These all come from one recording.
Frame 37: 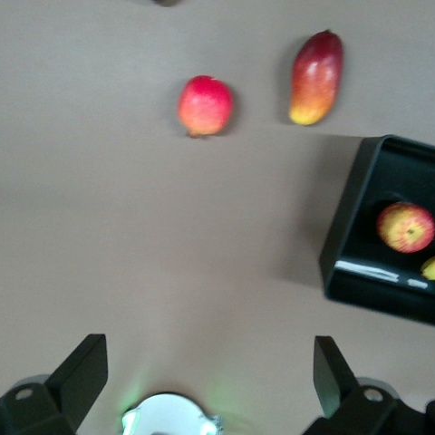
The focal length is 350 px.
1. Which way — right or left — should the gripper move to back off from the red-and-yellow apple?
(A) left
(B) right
A
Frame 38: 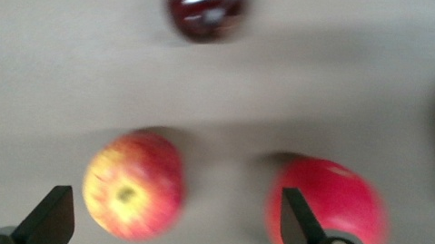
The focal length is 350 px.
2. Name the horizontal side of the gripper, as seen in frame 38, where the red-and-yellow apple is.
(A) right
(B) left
B
